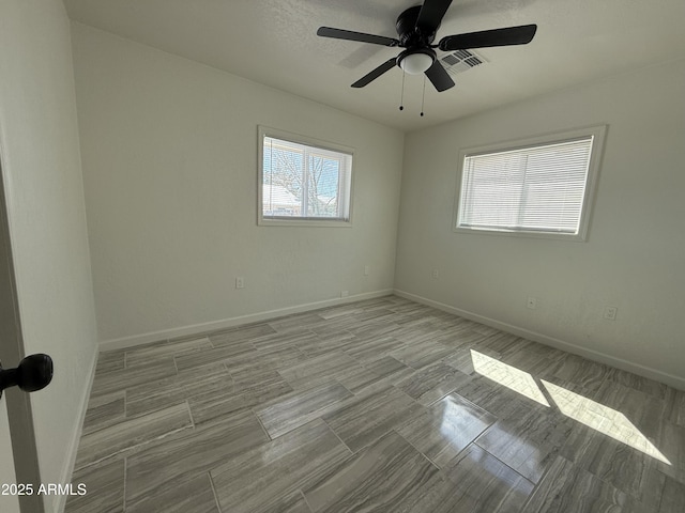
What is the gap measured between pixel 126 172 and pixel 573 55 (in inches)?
144

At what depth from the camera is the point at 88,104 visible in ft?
6.66

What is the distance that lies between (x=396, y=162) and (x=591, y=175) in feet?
7.53

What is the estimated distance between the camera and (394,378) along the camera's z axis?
2.09m

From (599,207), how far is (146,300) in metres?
4.21

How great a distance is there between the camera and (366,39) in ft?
5.35

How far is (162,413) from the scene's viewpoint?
1632 millimetres

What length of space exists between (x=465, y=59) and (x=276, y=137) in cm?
190

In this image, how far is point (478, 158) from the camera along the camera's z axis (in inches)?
132

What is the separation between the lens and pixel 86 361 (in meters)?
1.78

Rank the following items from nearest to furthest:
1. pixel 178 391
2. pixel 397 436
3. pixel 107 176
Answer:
pixel 397 436
pixel 178 391
pixel 107 176

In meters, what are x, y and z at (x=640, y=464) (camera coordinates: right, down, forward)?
(1.59, 1.11, 1.43)

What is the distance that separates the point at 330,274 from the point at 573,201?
2747mm

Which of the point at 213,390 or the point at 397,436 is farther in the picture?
the point at 213,390

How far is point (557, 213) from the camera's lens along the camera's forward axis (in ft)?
9.00

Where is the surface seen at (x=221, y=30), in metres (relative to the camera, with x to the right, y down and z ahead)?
(-0.89, -1.66, 1.98)

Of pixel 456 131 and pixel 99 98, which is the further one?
pixel 456 131

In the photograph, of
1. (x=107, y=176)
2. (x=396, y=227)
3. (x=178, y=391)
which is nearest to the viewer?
(x=178, y=391)

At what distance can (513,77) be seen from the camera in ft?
7.97

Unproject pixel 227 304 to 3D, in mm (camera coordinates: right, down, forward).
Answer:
(-1228, 508, 2873)

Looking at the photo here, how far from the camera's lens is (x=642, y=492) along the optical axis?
1283 mm

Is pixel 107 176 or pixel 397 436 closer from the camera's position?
pixel 397 436

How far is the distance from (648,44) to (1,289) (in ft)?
11.6
